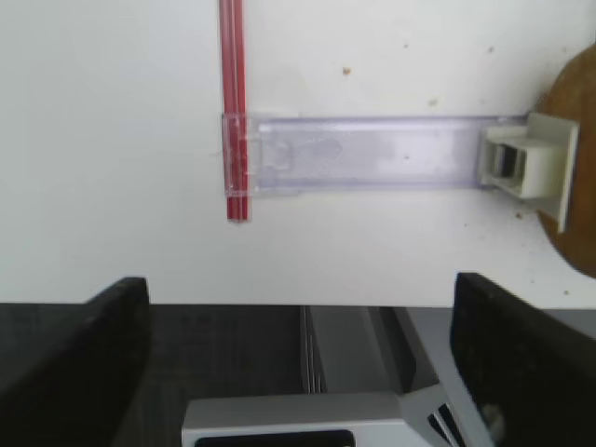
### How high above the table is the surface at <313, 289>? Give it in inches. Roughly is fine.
0 in.

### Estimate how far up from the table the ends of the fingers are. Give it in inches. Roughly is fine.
4 in.

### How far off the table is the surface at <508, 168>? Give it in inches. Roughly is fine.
1 in.

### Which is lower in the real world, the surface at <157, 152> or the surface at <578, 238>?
The surface at <157, 152>.

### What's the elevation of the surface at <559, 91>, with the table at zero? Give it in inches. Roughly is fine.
1 in.

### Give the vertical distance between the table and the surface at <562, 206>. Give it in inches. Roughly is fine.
2 in.

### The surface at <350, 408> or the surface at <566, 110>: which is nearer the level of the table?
The surface at <350, 408>.

